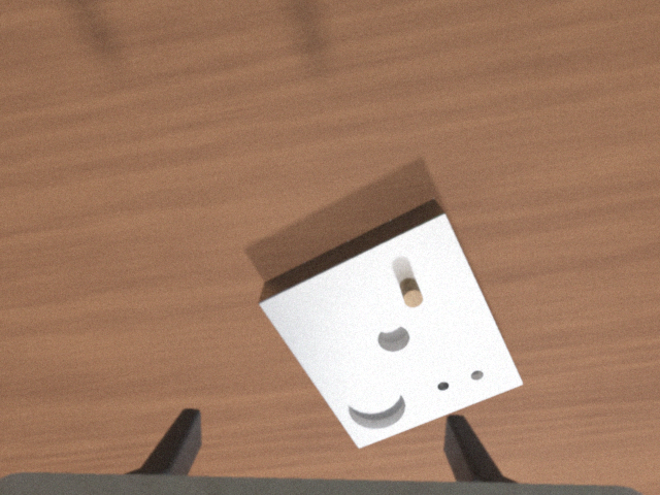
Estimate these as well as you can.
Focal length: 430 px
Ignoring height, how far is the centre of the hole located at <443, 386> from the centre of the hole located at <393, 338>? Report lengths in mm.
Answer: 39
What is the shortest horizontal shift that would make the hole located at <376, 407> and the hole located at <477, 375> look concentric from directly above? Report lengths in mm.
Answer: 53
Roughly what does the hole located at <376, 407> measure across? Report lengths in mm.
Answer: 30
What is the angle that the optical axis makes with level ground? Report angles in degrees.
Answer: 67
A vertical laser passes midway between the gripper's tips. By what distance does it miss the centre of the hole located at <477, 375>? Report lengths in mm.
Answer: 88
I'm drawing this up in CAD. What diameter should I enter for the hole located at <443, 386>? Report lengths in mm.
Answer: 7
